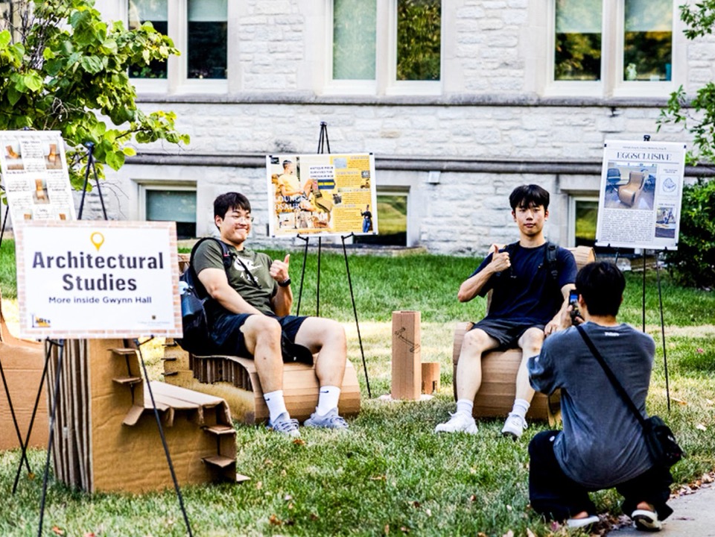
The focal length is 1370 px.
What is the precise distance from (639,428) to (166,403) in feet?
7.50

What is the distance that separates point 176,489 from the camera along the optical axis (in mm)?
5815

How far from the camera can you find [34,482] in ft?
21.8

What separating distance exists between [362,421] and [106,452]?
2.45 m

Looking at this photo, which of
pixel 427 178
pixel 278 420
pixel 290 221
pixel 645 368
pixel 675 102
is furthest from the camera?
pixel 427 178

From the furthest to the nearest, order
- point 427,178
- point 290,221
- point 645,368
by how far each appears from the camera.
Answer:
point 427,178 → point 290,221 → point 645,368

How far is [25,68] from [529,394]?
3.66 m

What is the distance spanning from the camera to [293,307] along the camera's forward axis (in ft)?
46.8

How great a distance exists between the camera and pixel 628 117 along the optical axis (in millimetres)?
17831

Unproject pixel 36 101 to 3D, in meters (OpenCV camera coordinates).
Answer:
(-2.01, -1.04, 8.58)

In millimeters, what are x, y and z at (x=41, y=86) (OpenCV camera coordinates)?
(-1891, -1085, 8188)

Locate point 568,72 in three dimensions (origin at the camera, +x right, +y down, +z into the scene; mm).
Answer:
(2851, -2640, 18430)

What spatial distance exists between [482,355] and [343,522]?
2741mm

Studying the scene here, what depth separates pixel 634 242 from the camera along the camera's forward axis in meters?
9.02

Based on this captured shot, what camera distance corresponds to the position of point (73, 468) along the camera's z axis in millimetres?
6480

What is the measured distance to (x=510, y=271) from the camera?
344 inches

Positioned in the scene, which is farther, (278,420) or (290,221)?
(290,221)

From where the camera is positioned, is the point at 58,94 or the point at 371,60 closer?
the point at 58,94

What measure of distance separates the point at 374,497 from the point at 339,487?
270 millimetres

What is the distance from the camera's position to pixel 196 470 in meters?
6.63

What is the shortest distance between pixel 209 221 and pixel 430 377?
396 inches

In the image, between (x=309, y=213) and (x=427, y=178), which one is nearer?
(x=309, y=213)

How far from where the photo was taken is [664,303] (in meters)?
14.7
